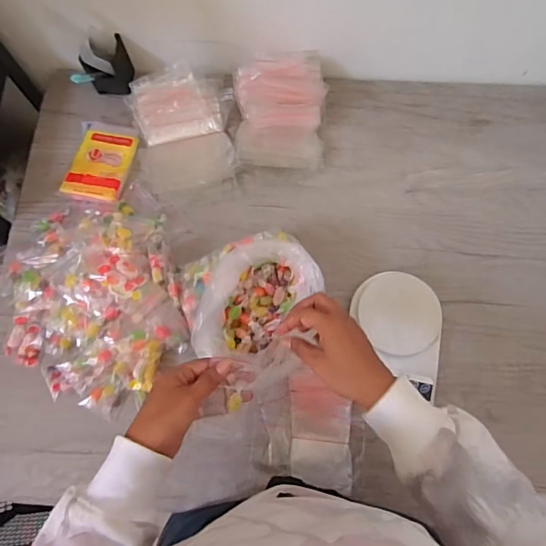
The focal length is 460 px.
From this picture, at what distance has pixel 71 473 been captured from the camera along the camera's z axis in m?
0.599

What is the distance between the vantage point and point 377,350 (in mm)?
610

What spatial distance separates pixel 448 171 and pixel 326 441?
0.448 meters

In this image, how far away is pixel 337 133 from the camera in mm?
742

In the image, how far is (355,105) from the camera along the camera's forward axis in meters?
0.754

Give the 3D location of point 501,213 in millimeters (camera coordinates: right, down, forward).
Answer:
(353, -92, 707)

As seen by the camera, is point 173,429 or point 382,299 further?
point 382,299

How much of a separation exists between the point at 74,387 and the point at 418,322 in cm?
47.6

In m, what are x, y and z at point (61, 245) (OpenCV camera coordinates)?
(-0.312, -0.041, 0.678)

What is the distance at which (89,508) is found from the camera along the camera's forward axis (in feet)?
1.259

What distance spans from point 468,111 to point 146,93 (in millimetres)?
512

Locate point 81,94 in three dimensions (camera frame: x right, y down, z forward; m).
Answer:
(-0.325, -0.301, 0.776)

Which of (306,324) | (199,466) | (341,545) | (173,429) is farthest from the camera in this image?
(199,466)

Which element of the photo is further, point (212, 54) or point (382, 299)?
point (212, 54)

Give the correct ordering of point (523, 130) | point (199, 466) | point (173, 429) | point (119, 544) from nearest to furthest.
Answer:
point (119, 544)
point (173, 429)
point (199, 466)
point (523, 130)

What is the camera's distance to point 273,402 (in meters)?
0.629

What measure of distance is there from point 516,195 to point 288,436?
50.5cm

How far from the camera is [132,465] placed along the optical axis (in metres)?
0.405

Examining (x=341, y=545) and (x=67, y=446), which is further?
(x=67, y=446)

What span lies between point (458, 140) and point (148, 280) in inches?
20.78

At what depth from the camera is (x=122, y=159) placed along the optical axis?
2.380 feet

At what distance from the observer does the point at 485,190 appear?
0.715 metres

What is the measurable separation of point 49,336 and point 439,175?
628mm
